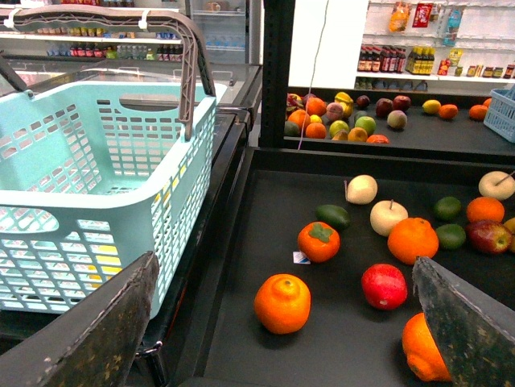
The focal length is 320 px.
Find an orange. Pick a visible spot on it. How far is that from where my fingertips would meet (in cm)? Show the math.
Where the fingertips would meet: at (284, 264), depth ≈ 10.2 cm
Orange: at (282, 303), depth ≈ 48.3 cm
Ahead = object depth - fingertip depth = 48.3 - 10.2 = 38.1 cm
Right of the fingertips ≈ 2.9 cm
Down from the fingertips ≈ 14.0 cm
Total distance = √(ahead² + right² + down²) = √(38.1² + 2.9² + 14.0²) = 40.7 cm
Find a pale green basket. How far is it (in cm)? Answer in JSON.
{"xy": [97, 185], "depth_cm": 59.5}
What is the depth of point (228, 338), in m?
0.504
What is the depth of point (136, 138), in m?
0.576
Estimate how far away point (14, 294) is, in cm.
31.1
